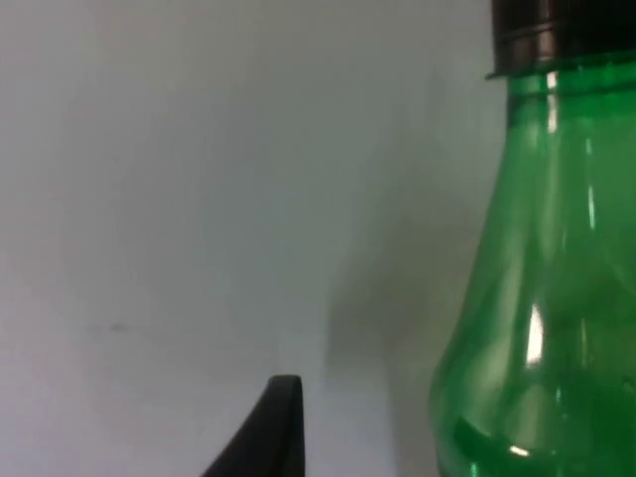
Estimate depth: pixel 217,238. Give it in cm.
13.6 cm

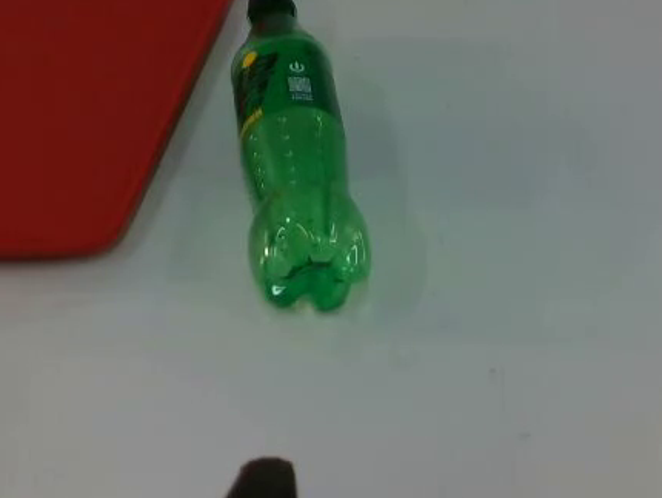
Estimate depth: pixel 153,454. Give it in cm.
43.4 cm

